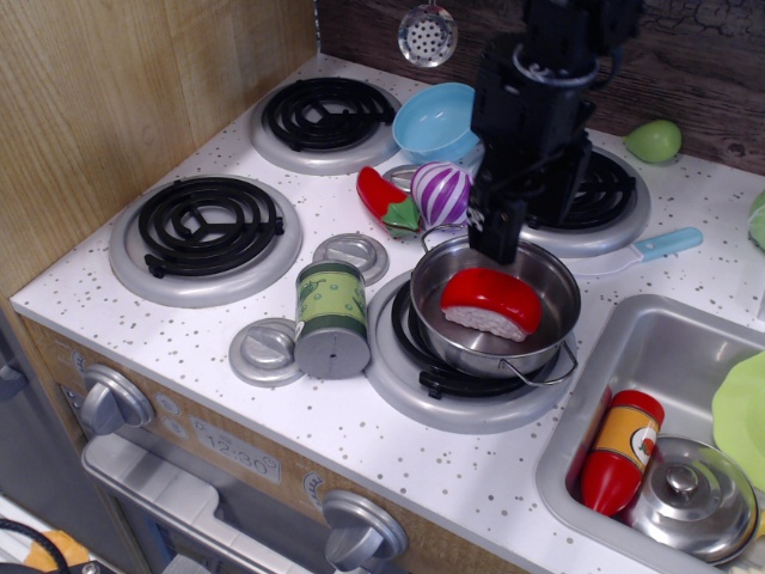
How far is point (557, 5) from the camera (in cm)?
31.9
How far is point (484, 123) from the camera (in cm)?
38.1
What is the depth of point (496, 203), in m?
0.37
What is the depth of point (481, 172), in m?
0.36
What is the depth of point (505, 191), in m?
0.37
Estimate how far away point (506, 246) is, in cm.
38.7
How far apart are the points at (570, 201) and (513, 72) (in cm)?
10.6
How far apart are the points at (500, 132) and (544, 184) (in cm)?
6.7
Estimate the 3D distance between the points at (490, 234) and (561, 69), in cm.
9.8
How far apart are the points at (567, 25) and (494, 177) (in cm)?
7.6
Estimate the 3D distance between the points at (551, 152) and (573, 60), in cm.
5.4
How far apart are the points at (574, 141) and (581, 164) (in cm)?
1.3
